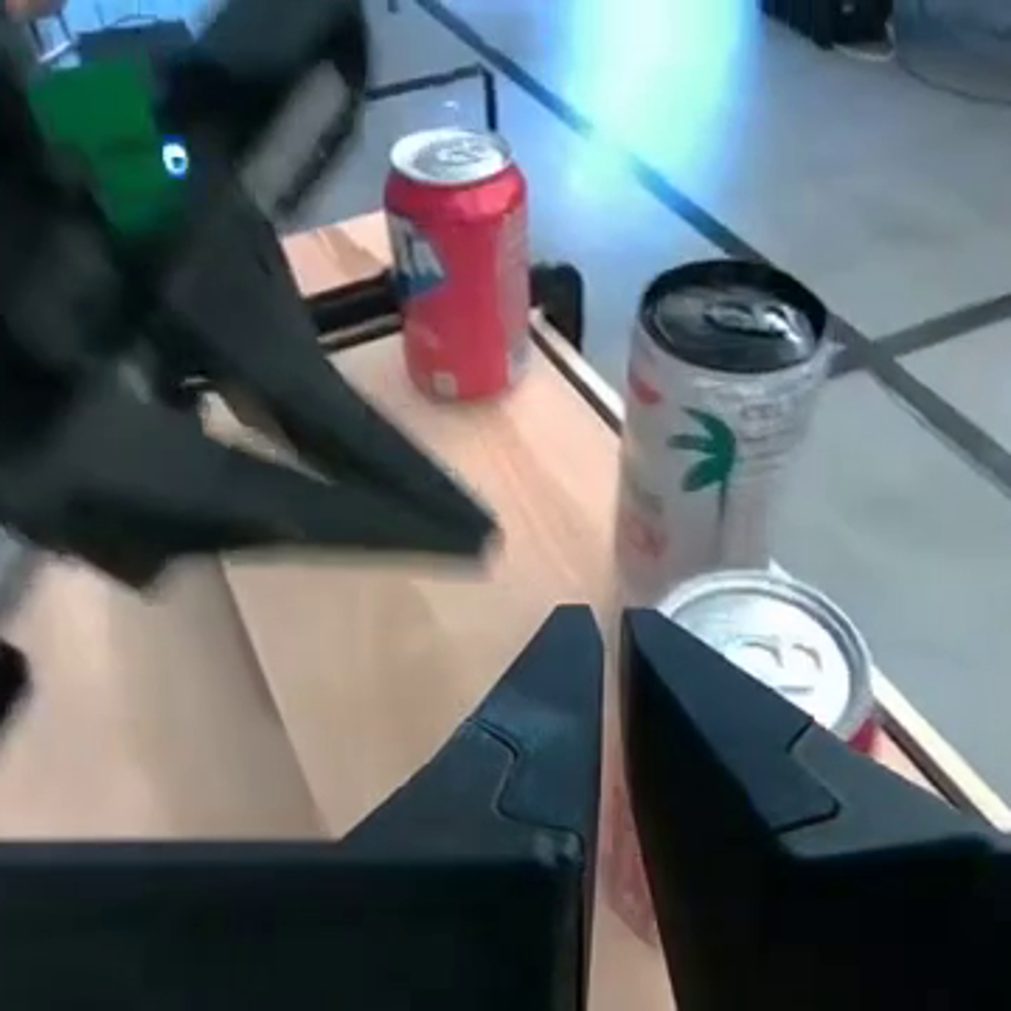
Query: If you tore the picture into two strips with a vertical tear separating the silver can seen at column 728, row 335 from the red can seen at column 453, row 195, which strip would the red can seen at column 453, row 195 be on, the right or left strip?
Result: left
Query: If you reflected this image in a mirror held along its bottom edge, would the reflection show the red can seen at column 453, row 195 to the left or right of the silver can seen at column 728, row 335?
Result: left
Query: Were both items moved onto the same ray from the camera without changing their distances, which would be the occluded one, the red can seen at column 453, row 195 or the silver can seen at column 728, row 335?
Result: the red can
Query: If both were identical tools, which would look larger to this wrist camera, the red can seen at column 453, row 195 or the silver can seen at column 728, row 335?
Result: the silver can
